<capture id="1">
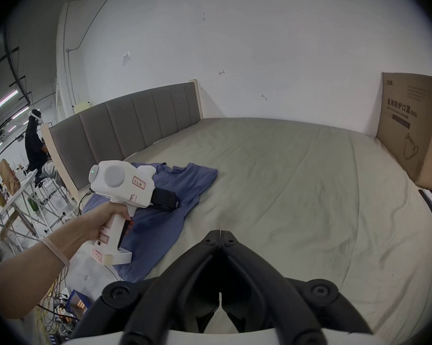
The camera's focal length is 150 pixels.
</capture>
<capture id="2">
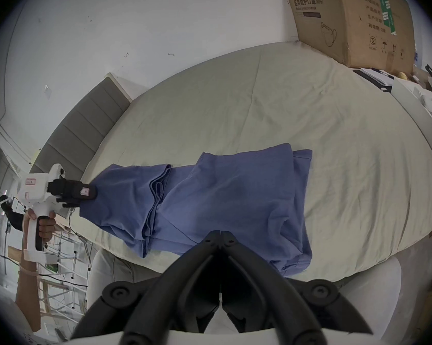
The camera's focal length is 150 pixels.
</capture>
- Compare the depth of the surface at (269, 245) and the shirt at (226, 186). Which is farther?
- The shirt at (226, 186).
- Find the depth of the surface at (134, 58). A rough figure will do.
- 822 mm.
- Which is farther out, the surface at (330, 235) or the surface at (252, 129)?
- The surface at (252, 129).
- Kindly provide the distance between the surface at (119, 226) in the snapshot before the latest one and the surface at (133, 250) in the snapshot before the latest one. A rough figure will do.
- 79 mm.
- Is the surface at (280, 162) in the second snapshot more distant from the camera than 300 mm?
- No.
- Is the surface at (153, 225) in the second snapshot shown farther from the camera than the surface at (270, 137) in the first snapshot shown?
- No.
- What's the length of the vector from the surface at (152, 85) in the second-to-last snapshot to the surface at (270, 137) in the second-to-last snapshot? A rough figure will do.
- 1482 mm.
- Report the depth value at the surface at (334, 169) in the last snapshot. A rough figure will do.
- 183 mm.
